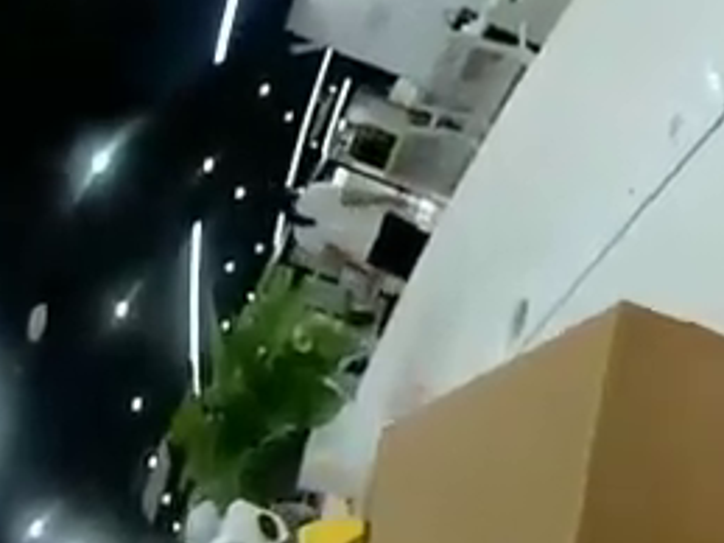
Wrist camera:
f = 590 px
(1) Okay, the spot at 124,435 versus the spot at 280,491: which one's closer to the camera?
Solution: the spot at 280,491
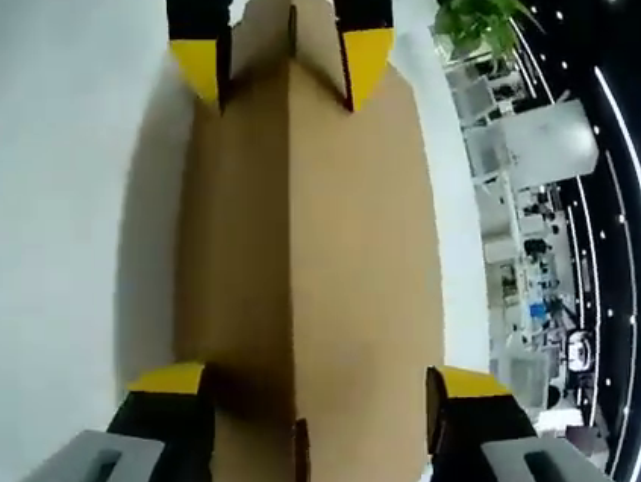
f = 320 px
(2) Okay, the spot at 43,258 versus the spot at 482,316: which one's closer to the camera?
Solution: the spot at 43,258
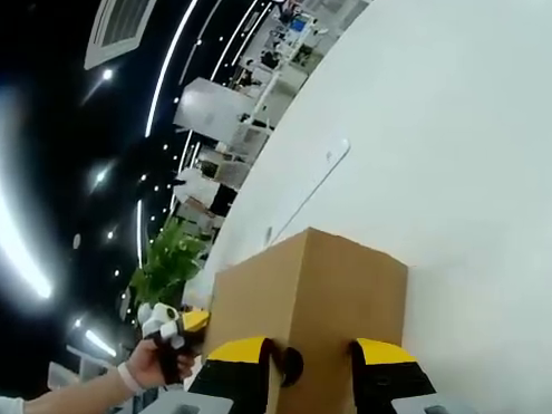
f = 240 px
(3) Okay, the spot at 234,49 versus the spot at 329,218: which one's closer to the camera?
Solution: the spot at 329,218
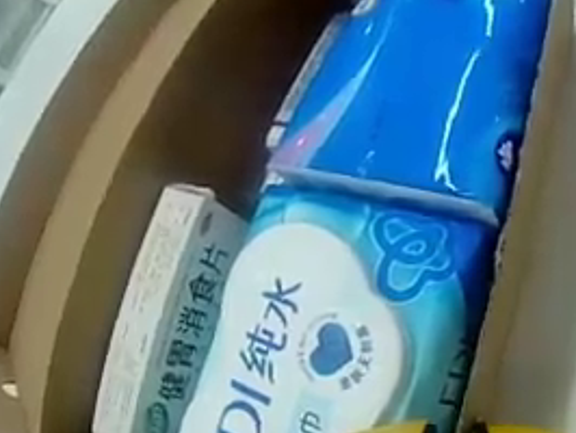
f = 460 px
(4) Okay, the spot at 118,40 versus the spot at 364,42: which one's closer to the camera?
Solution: the spot at 364,42
